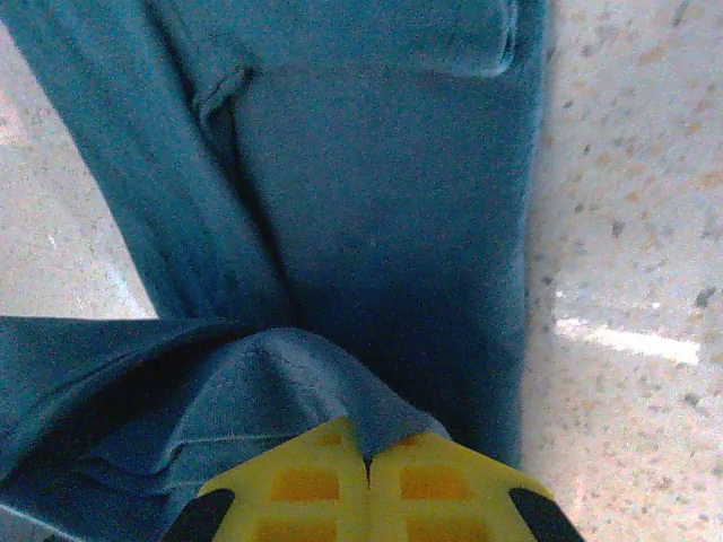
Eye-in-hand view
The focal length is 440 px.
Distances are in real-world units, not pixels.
The distance separating the spot at pixel x=26, y=279 and the spot at pixel x=237, y=449 is roughly 39.6 cm.
Depth comparison of the spot at pixel x=450, y=462 and the spot at pixel x=339, y=133: the farther is the spot at pixel x=339, y=133.
Seen from the camera, the spot at pixel x=207, y=283 lies at a depth of 20.9 cm.
The Euclidean distance from the spot at pixel x=207, y=283 to the spot at pixel x=261, y=221 measures 5.9 cm.
From the lens, the spot at pixel x=26, y=279 is about 40.5 cm away.
From the spot at pixel x=339, y=133 to the spot at pixel x=450, y=462 it is 9.6 cm.
In this image, the depth of the spot at pixel x=261, y=221 is roughly 16.9 cm.
